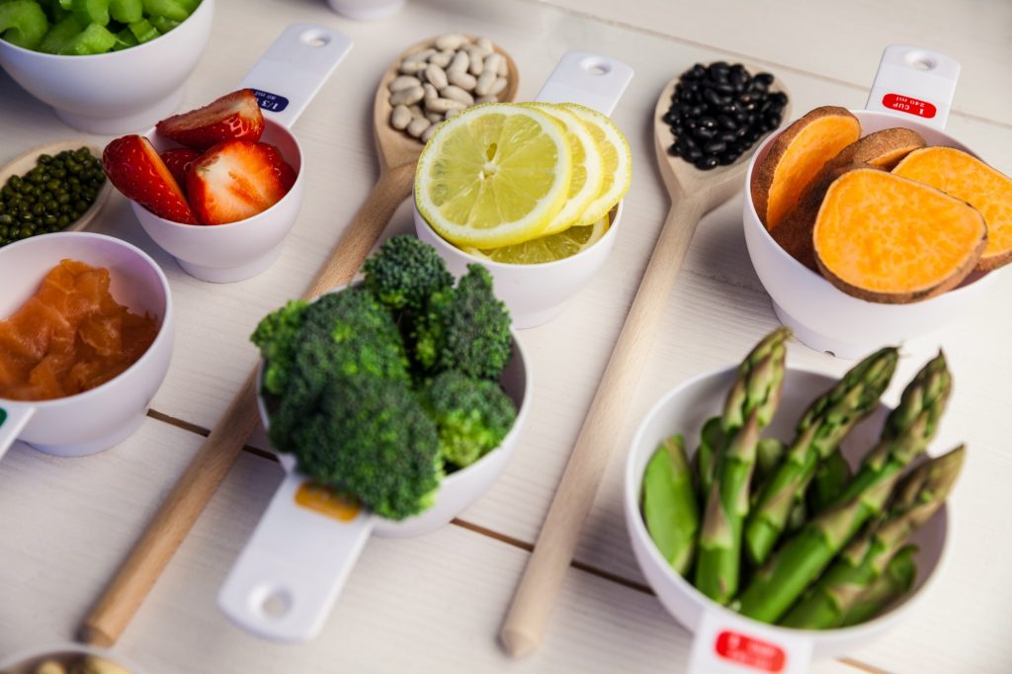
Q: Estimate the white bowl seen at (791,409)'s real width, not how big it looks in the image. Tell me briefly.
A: The white bowl seen at (791,409) measures 10.6cm across.
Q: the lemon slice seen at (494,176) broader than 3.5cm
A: Yes
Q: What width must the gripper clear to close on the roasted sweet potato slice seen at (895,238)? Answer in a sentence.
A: A grasp on the roasted sweet potato slice seen at (895,238) requires a jaw opening of about 6.0cm.
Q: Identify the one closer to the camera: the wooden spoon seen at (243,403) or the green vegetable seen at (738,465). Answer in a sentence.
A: Measured from the camera, the closer of the wooden spoon seen at (243,403) and the green vegetable seen at (738,465) is the green vegetable.
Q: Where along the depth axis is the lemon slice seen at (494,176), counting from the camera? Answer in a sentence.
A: The lemon slice seen at (494,176) is at a depth of 51.3cm.
